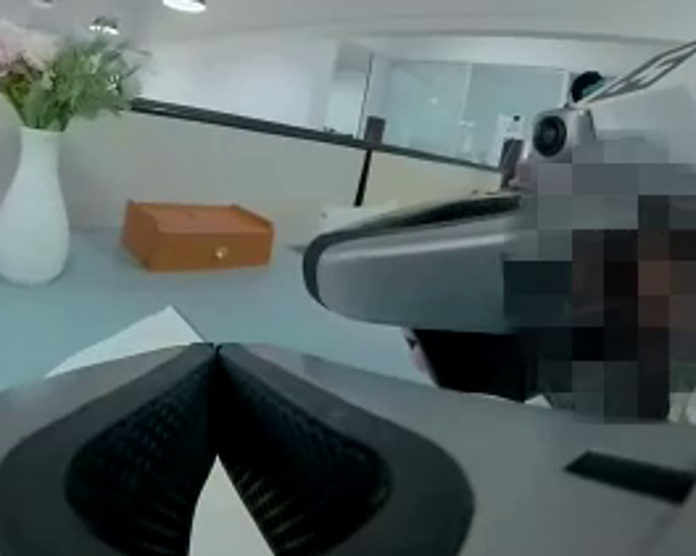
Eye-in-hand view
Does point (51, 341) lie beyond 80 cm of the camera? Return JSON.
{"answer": false}
